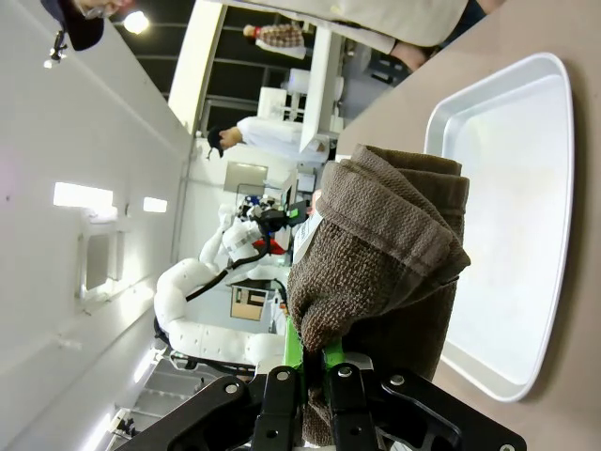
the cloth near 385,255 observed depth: 115 mm
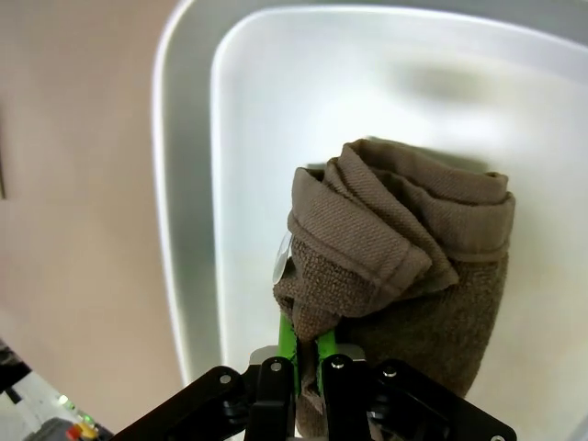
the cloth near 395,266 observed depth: 106 mm
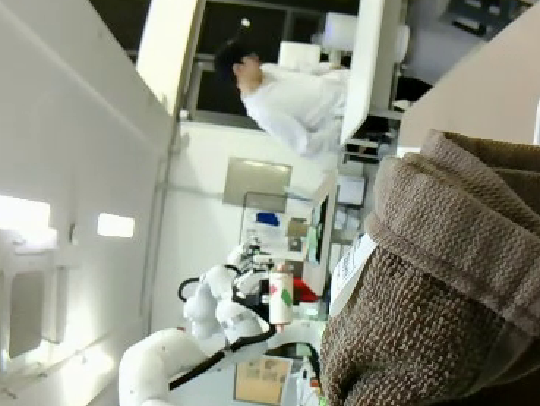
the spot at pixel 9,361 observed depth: 2883 mm
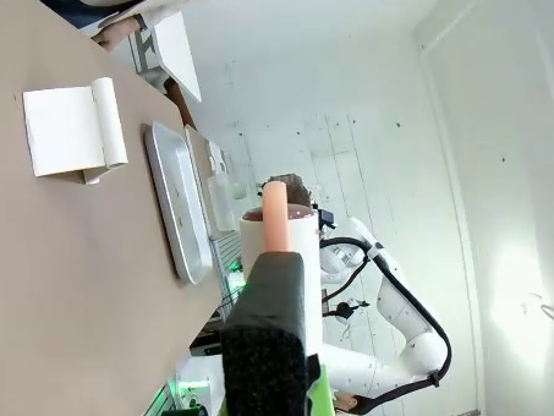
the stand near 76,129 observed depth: 472 mm
